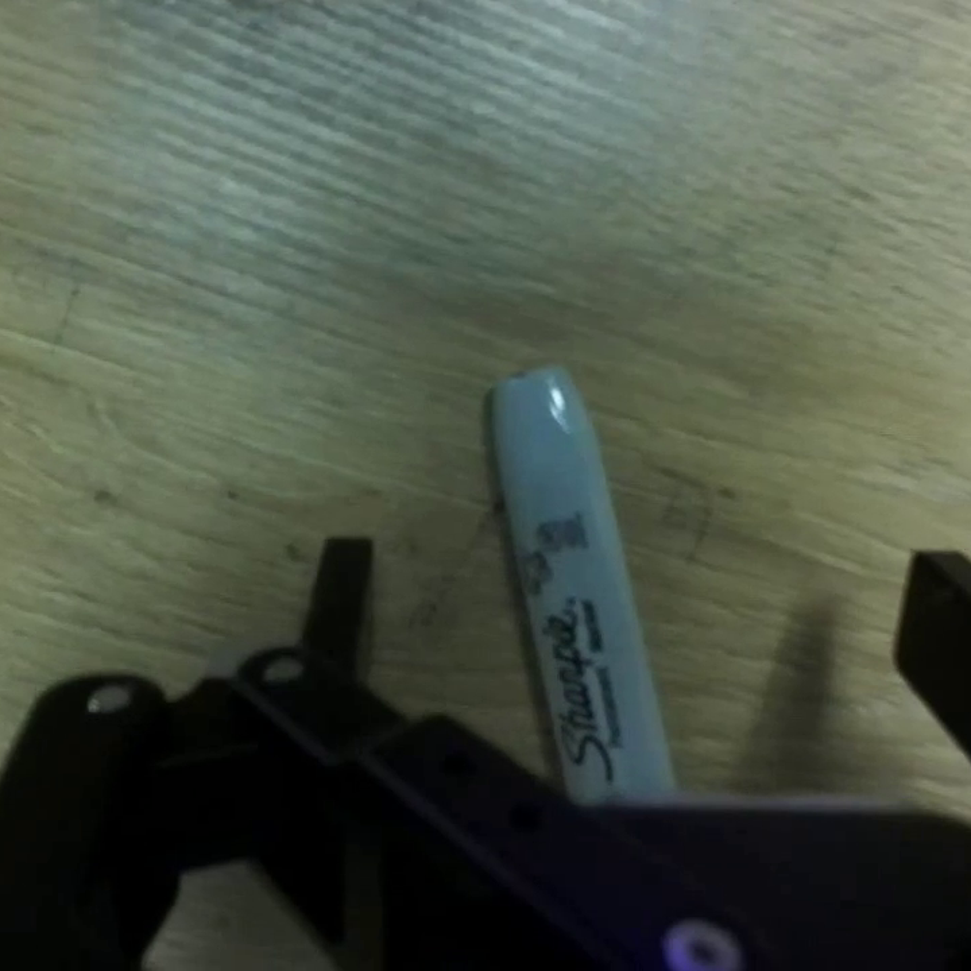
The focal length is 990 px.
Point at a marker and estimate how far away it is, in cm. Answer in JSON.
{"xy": [581, 594], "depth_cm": 17.2}
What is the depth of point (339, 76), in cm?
18.1
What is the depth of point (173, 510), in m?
0.186
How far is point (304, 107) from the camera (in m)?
0.181
